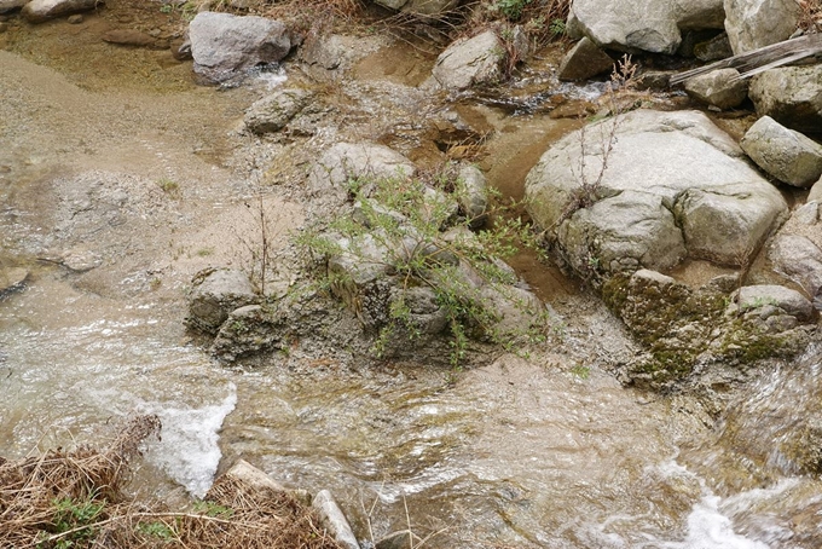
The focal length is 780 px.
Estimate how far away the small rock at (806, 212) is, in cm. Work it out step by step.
Edges: (793, 213), (821, 213)
Physical span ≈ 21.0 cm
Apparent span = 821 - 793 = 28 px
Distance = focal length · physical span / apparent span = 780 · 21.0 / 28 = 585.0 cm
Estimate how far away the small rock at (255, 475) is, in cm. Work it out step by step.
Edges: (230, 466), (285, 490)
Physical span ≈ 33.3 cm
Apparent span = √((285 - 230)² + (490 - 466)²) = 60 px
Distance = focal length · physical span / apparent span = 780 · 33.3 / 60 = 432.9 cm
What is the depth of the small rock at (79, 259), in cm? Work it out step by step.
Edges: (61, 259), (102, 259)
Physical span ≈ 34.0 cm
Apparent span = 102 - 61 = 41 px
Distance = focal length · physical span / apparent span = 780 · 34.0 / 41 = 646.8 cm
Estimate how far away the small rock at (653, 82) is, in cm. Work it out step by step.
Edges: (638, 80), (669, 81)
Physical span ≈ 31.9 cm
Apparent span = √((669 - 638)² + (81 - 80)²) = 31 px
Distance = focal length · physical span / apparent span = 780 · 31.9 / 31 = 802.6 cm
